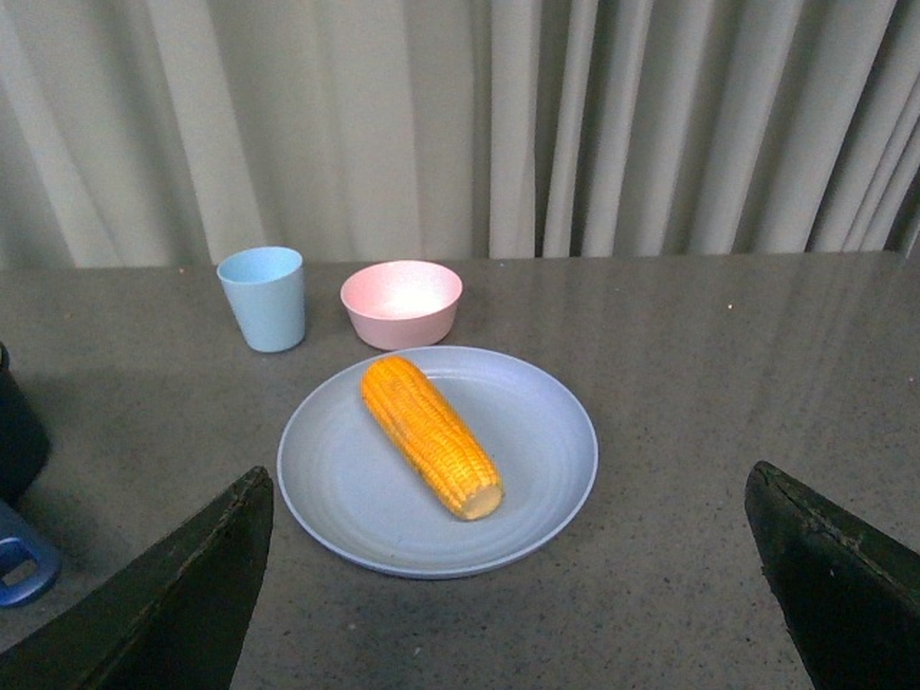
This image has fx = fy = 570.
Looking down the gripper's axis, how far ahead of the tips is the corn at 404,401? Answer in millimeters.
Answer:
261 mm more.
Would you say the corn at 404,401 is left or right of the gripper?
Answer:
The answer is left.
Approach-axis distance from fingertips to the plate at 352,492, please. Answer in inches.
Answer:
The plate at 352,492: 8.6 in.
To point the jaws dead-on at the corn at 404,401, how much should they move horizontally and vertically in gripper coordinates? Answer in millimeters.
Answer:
Go 49 mm left and 167 mm down.
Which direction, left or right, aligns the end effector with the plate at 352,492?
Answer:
It's left for the plate at 352,492.
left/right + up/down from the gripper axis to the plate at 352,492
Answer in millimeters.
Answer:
Move 83 mm left and 213 mm down.
